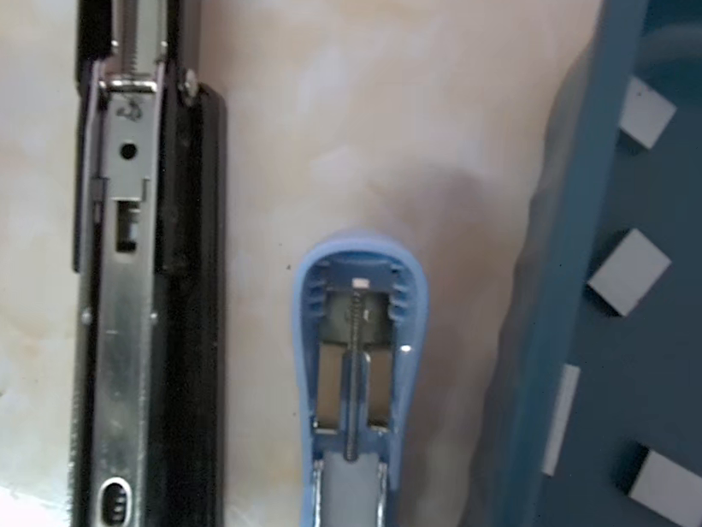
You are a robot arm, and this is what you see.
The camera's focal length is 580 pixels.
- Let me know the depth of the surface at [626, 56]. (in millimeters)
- Roughly 87 mm.
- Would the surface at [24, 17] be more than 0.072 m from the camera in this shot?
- Yes.
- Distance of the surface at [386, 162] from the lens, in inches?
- Roughly 6.0 in.
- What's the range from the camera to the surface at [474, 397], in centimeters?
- Roughly 15.1 cm.
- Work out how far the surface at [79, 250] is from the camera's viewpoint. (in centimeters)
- Roughly 12.3 cm.
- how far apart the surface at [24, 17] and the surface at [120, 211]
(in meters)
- Roughly 0.070 m.
